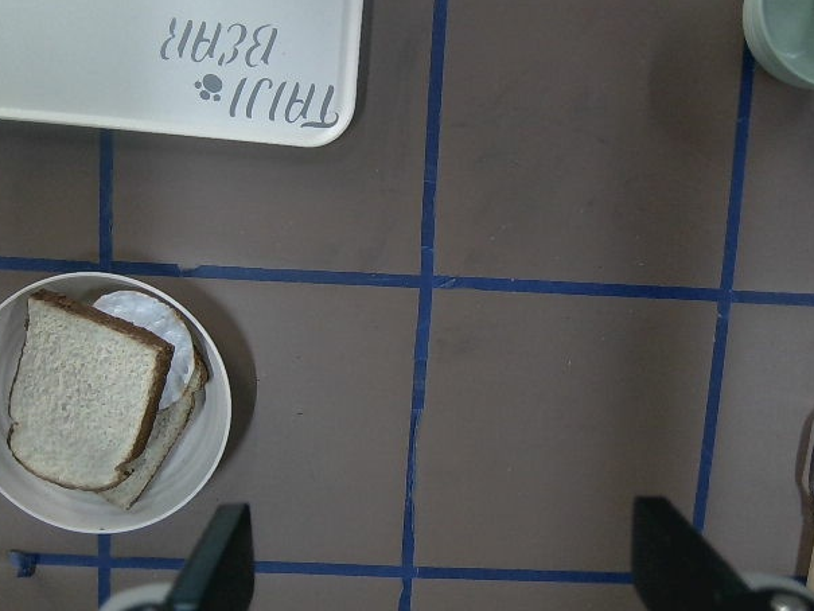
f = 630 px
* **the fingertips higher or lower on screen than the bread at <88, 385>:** lower
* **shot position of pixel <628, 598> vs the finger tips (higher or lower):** lower
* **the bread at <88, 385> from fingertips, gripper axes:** 228 mm to the left, 43 mm down, 280 mm forward
